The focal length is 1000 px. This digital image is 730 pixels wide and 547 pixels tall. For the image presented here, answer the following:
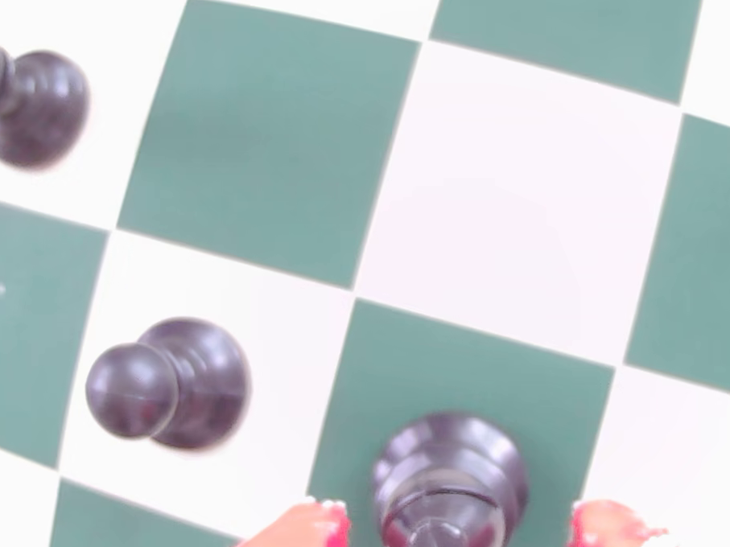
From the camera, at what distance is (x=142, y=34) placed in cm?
14.0

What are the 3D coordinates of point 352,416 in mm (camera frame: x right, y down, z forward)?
(-2, 19, 132)

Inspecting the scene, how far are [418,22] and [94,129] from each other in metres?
0.049

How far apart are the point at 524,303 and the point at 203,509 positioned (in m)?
0.053

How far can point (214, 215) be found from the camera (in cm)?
13.7

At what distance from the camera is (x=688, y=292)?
128 millimetres

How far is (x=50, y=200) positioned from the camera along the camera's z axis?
14.0 centimetres

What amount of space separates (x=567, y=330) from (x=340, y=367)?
3.0 cm

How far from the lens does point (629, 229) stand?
0.130 metres

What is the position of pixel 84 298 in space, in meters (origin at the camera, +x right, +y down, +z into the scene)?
(-0.041, 0.003, 0.138)

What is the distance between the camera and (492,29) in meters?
0.134

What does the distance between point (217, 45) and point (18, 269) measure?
4.4 cm

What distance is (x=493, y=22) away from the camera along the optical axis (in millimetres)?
134

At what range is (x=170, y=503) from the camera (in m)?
0.135

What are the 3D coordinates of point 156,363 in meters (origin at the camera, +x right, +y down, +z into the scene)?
(-0.024, 0.010, 0.109)

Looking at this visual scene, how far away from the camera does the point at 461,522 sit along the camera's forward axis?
3.78 inches

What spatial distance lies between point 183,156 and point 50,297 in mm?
29

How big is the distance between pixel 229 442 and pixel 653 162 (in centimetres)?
6.9
